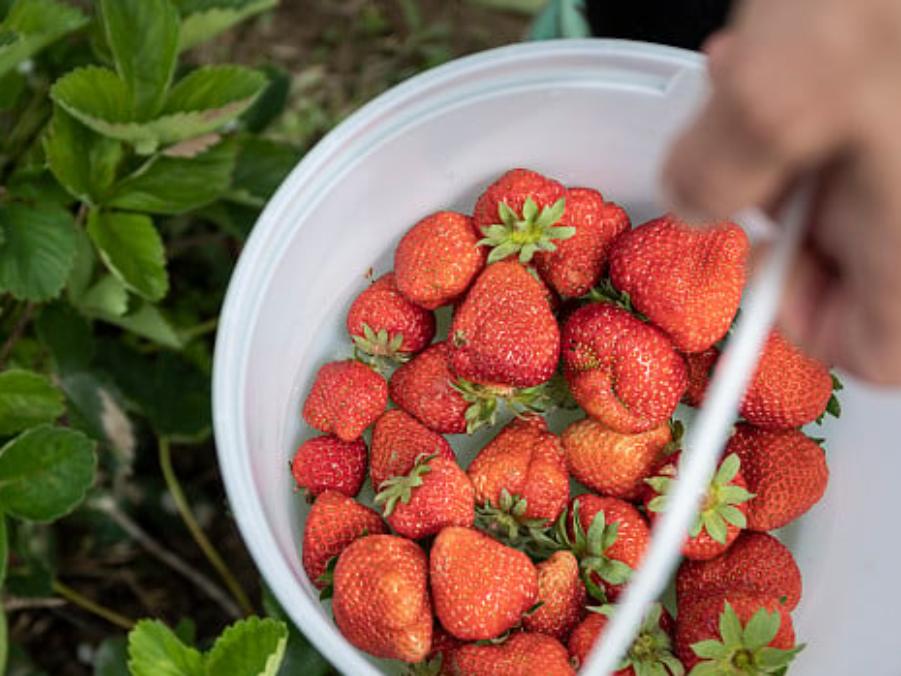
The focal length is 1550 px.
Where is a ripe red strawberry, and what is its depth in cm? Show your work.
Position in the image: (683, 277)
Edge pixels: (619, 237), (737, 308)
Span in pixels = √((737 − 619)² + (308 − 237)²) = 138 px
Real span ≈ 4.4 cm
Distance from the camera = focal length × real span ÷ span in pixels = 1550 × 4.4 ÷ 138 = 49.4 cm
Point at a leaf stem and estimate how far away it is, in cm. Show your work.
Position in the image: (198, 531)
Edge pixels: (159, 438), (247, 613)
Span in pixels = √((247 − 159)² + (613 − 438)²) = 196 px
Real span ≈ 7.7 cm
Distance from the camera = focal length × real span ÷ span in pixels = 1550 × 7.7 ÷ 196 = 60.9 cm
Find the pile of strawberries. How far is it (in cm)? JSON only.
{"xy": [555, 460], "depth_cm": 50.9}
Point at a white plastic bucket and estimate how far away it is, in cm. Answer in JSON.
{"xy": [859, 547], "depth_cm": 52.3}
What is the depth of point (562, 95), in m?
0.528
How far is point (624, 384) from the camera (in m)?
0.497
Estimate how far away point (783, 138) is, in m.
0.301
